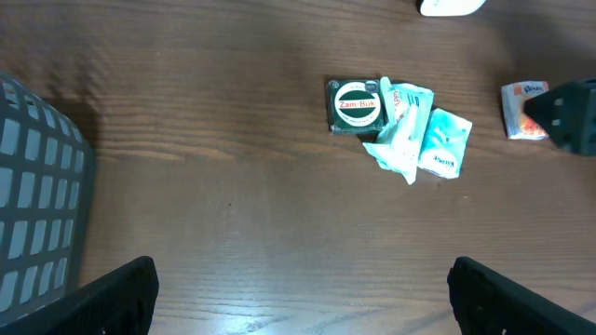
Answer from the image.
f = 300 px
### In a straight line, how far is the dark green Zam-Buk tin near (357,114) from the fingertips? I need it in centimeters. Write numbers in words.
twenty-nine centimetres

### what depth is the teal packet near (448,131) at
I need it in centimeters. Write numbers in words.
thirty-six centimetres

